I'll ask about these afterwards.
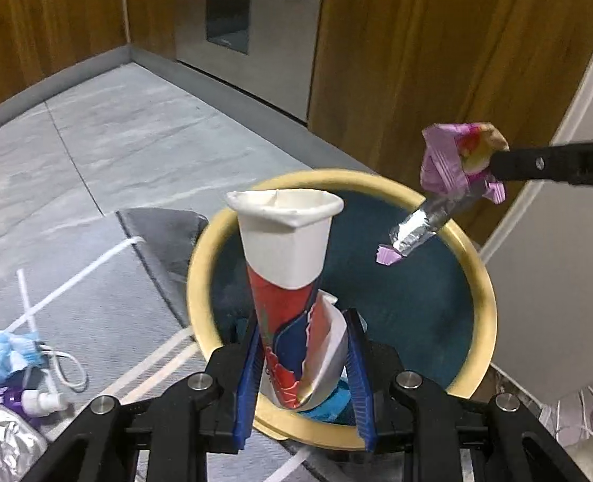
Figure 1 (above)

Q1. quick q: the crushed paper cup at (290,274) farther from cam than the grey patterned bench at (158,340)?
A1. nope

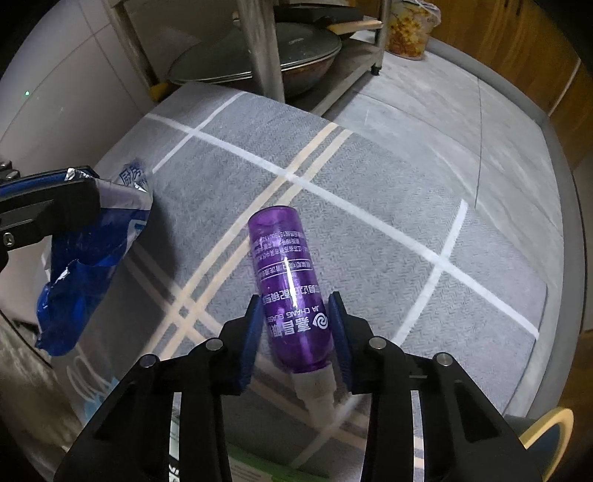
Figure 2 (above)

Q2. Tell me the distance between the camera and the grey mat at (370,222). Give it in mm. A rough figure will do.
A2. 149 mm

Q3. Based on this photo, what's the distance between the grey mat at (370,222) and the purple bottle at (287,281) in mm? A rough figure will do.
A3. 74 mm

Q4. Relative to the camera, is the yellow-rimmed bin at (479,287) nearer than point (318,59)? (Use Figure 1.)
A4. yep

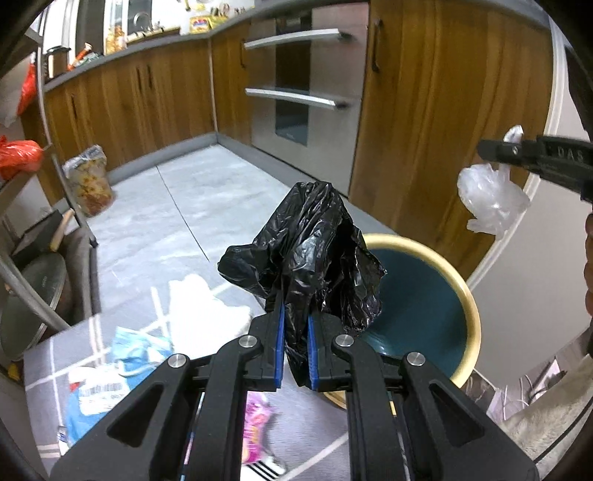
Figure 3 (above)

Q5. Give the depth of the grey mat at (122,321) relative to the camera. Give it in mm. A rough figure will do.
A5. 245 mm

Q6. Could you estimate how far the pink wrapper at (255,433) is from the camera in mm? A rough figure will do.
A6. 147 mm

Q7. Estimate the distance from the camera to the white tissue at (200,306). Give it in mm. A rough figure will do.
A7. 278 mm

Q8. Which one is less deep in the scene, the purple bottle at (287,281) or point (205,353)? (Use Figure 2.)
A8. point (205,353)

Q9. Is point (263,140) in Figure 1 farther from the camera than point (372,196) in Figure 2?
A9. yep

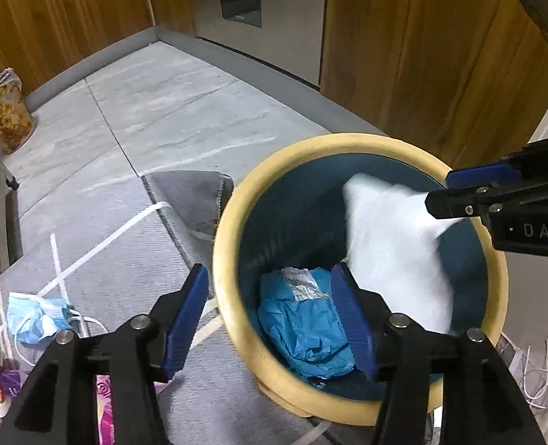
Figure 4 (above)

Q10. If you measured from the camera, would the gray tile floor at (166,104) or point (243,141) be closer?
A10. point (243,141)

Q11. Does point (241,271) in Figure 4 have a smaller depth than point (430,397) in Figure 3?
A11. nope

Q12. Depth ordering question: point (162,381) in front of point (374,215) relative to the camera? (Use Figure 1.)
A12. yep

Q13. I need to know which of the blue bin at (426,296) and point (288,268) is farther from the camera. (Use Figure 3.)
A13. the blue bin at (426,296)

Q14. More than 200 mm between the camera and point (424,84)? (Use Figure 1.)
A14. yep

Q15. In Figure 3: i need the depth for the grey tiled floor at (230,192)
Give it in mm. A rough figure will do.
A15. 918 mm

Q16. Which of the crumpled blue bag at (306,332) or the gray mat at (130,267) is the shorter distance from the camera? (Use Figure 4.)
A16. the gray mat

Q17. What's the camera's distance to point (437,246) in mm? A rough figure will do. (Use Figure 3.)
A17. 494 mm

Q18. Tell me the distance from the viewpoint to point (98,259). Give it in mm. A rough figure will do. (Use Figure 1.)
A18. 274 mm

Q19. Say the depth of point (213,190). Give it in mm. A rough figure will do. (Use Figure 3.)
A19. 926 mm

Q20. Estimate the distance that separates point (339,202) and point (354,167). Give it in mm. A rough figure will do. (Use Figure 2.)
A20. 34 mm

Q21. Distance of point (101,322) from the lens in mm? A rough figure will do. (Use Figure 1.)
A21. 237 mm

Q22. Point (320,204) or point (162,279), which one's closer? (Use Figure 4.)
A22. point (162,279)

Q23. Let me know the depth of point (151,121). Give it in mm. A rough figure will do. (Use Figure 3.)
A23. 973 mm

